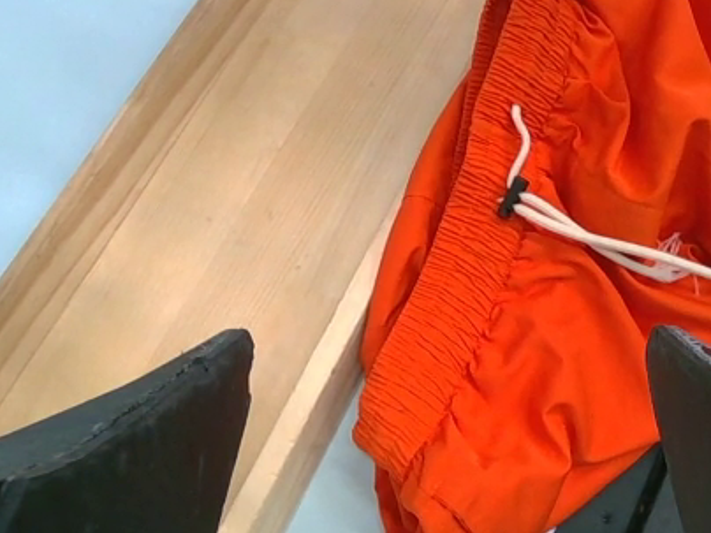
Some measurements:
Query: Is the white drawstring in the direction the gripper goes when it moves right in the camera image?
Result: yes
Query: Shifting the gripper to the camera's left: is that moving closer to the white drawstring?
Result: no
